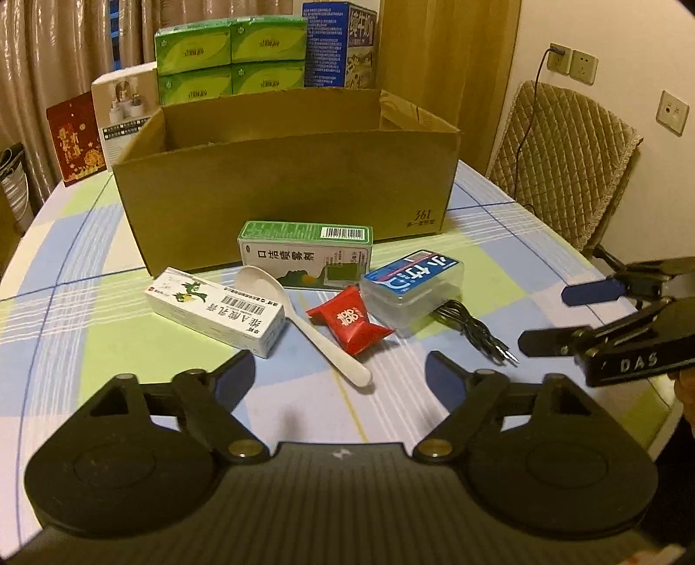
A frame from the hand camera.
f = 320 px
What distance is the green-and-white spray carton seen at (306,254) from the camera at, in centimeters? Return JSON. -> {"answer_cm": 29}
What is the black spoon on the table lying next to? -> The spoon is white, not black, and it lies next to a small red packet.
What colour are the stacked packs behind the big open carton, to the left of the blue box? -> Bright green
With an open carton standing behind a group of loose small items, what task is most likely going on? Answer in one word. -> Packing
